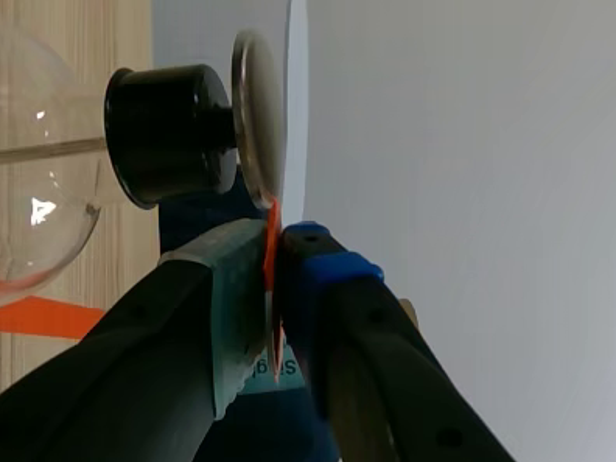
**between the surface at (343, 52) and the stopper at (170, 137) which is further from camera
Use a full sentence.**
Comparing the surface at (343, 52) with the stopper at (170, 137), the object at greater depth is the surface at (343, 52).

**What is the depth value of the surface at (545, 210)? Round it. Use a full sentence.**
From the viewpoint of this photo, the surface at (545, 210) is 98 cm away.

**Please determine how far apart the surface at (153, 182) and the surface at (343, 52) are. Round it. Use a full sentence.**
The real-world distance between the surface at (153, 182) and the surface at (343, 52) is approximately 75 cm.

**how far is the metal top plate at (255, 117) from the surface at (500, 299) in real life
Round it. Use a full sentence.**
The Euclidean distance from the surface at (500, 299) to the metal top plate at (255, 117) measures 100 cm.

